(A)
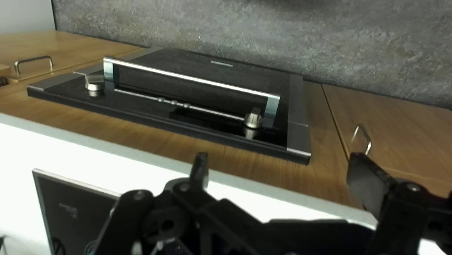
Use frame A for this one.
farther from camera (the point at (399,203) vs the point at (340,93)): the point at (340,93)
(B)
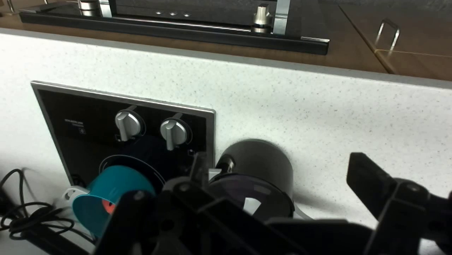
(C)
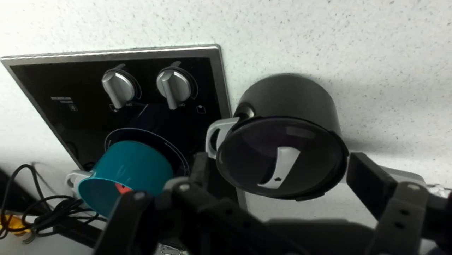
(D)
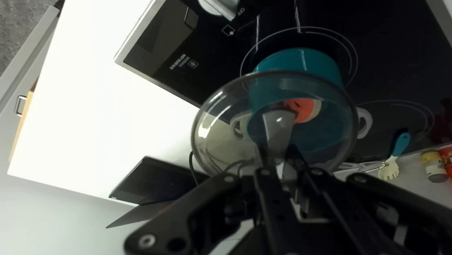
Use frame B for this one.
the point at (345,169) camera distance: 355mm
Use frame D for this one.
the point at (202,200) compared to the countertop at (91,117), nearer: the point at (202,200)
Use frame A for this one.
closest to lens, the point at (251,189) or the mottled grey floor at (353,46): the point at (251,189)
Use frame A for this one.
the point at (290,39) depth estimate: 1075mm
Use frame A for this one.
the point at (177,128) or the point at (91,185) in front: the point at (91,185)
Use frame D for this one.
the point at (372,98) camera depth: 359mm
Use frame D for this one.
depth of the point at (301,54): 276mm
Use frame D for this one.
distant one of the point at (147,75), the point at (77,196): the point at (77,196)
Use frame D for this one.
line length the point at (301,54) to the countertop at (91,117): 376mm
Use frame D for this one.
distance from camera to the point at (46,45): 1095mm
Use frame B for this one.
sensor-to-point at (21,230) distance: 544mm
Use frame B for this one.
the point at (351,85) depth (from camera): 295mm
